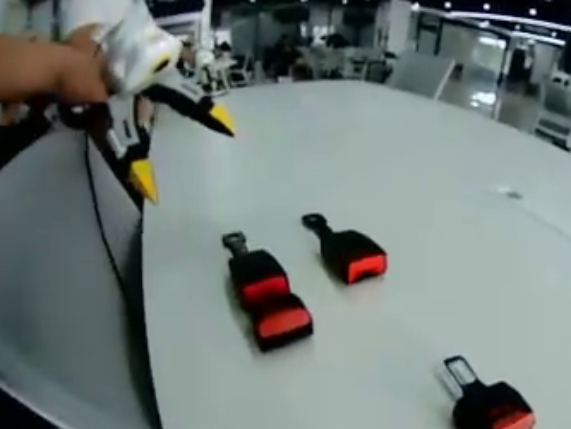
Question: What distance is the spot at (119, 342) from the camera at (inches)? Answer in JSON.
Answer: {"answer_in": 12.3}

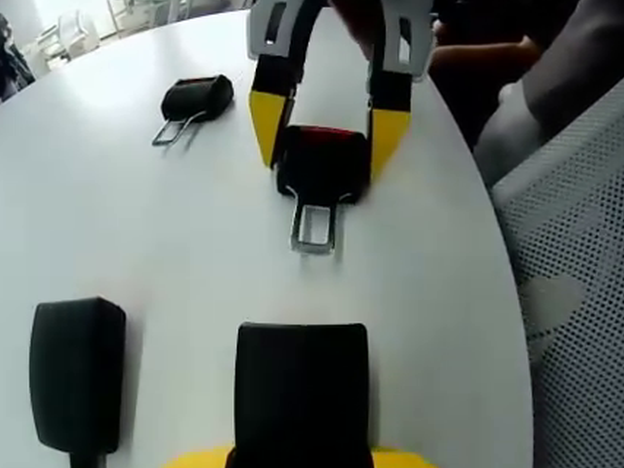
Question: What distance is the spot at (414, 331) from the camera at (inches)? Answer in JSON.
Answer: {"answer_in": 5.3}

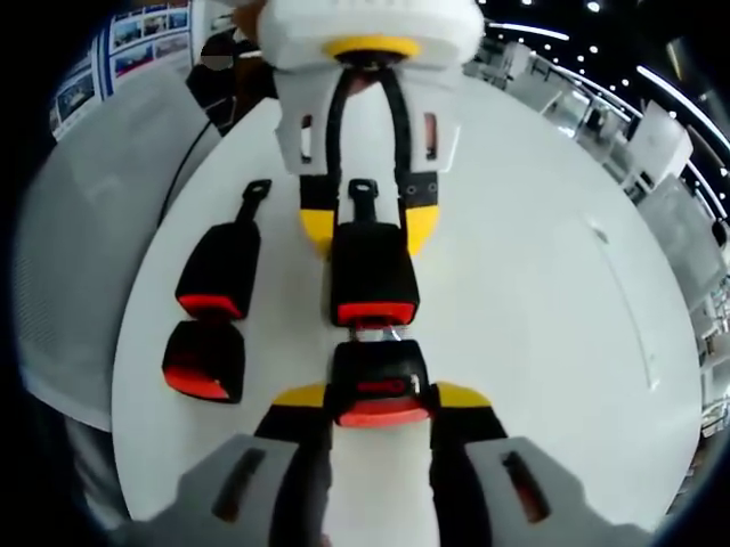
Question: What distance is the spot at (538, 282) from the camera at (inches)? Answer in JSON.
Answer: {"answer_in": 7.4}

